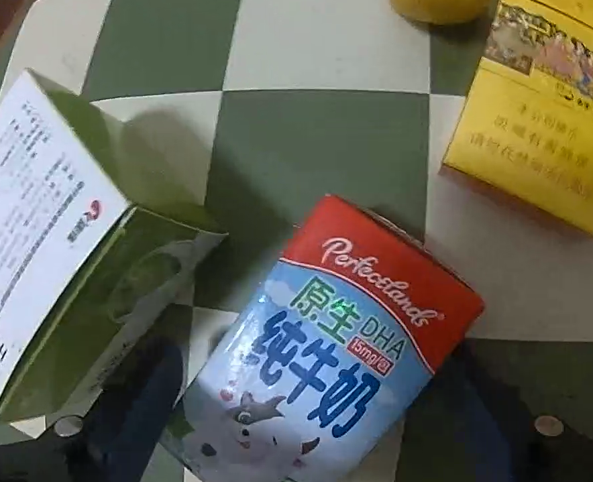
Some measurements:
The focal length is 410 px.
* **the spot at <367, 192> camera depth:** 136 millimetres.
* **the spot at <325, 264> to the spot at <433, 44> dist:** 99 millimetres.
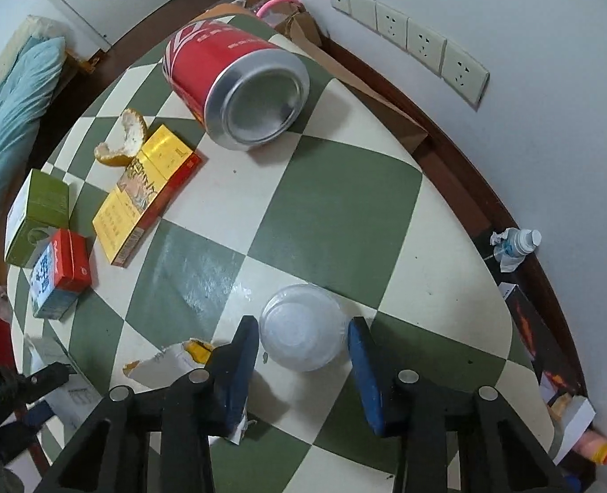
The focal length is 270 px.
* **the spot at <426, 397> camera depth:** 63 millimetres.
* **the spot at <270, 349> to the spot at <426, 397> dist:** 83 millimetres.
